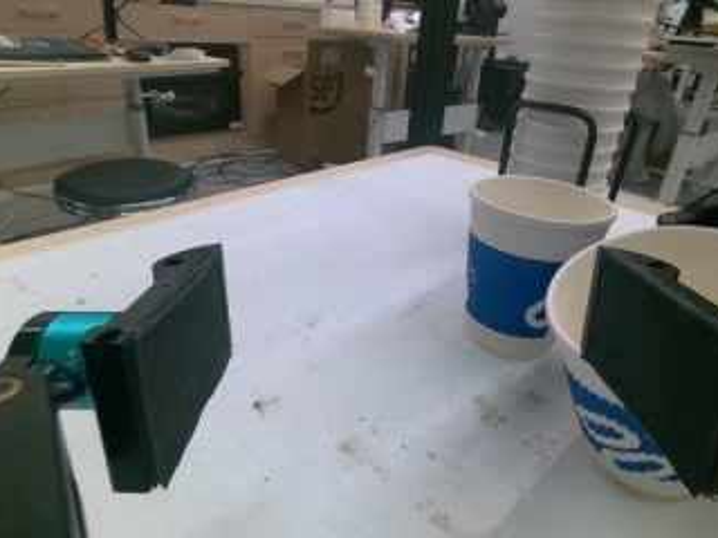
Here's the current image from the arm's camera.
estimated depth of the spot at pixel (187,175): 1.22m
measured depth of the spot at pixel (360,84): 2.64m
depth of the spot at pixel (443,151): 0.73m
